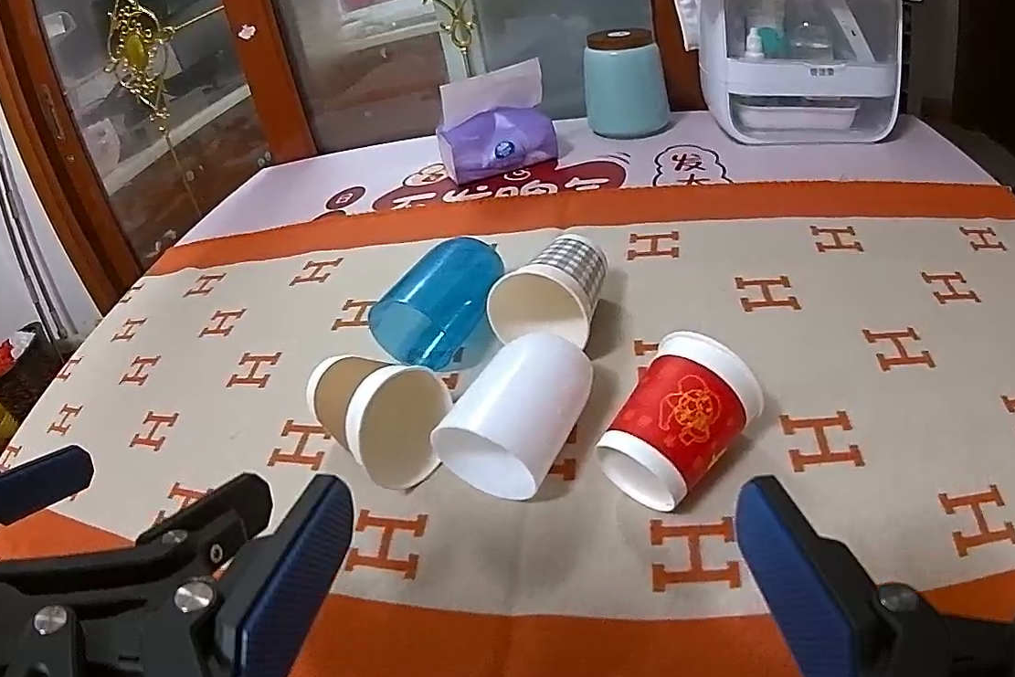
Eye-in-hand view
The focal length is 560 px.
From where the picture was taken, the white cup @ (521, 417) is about 29 cm away.
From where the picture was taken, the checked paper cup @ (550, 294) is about 36 cm away.
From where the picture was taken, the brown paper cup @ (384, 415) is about 30 cm away.
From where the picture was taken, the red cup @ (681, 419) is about 27 cm away.
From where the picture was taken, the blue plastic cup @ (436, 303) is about 38 cm away.
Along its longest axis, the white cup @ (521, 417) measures 10 cm.
